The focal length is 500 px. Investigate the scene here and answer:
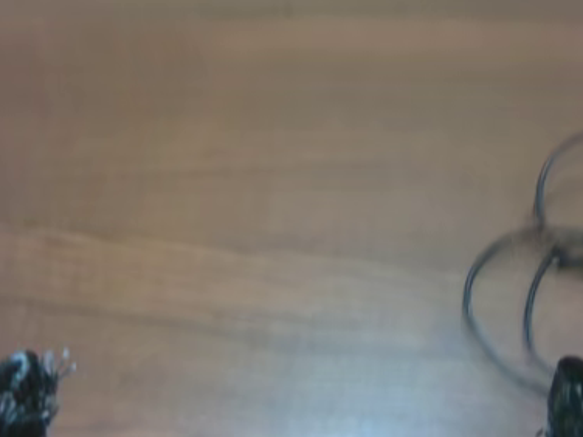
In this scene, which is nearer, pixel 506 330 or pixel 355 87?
pixel 506 330

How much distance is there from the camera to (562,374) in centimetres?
9.1

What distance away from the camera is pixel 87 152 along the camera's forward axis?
576 mm

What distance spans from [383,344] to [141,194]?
289mm

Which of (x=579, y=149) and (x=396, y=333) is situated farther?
(x=579, y=149)

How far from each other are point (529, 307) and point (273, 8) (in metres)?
0.505

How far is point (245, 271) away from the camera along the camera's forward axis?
0.462 meters

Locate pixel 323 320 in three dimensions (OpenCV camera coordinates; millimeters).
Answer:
(27, 85, 427)

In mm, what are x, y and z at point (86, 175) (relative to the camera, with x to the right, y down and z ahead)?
(-224, -47, 555)

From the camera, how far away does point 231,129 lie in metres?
0.567

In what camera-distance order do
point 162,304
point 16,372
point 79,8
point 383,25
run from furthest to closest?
point 79,8 > point 383,25 > point 162,304 > point 16,372

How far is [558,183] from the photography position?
1.550 ft

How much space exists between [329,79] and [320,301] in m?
0.287

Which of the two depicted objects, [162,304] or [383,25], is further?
[383,25]

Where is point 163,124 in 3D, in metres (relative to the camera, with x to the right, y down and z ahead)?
(-0.148, -0.110, 0.586)

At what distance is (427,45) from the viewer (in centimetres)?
61.0

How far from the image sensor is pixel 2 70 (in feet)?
2.255

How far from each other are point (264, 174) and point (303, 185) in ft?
0.145

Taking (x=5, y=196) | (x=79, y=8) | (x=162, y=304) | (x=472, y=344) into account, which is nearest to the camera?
(x=472, y=344)

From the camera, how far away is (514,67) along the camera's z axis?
57.0cm

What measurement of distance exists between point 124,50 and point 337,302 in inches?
18.56

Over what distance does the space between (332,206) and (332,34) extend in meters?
0.276

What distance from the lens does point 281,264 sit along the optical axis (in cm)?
46.2
